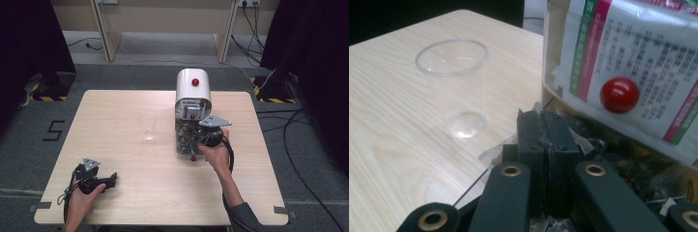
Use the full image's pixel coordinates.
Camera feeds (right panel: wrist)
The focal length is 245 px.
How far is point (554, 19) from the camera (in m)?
0.138
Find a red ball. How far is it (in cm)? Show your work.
Pixel: (619, 95)
Edge pixels: (619, 77), (619, 113)
Size in pixels = 113 - 77 = 36 px
Physical size ≈ 1.7 cm
Depth = focal length · physical size / size in pixels = 245 · 1.7 / 36 = 11.6 cm
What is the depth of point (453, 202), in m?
0.225
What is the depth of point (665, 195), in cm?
16.2
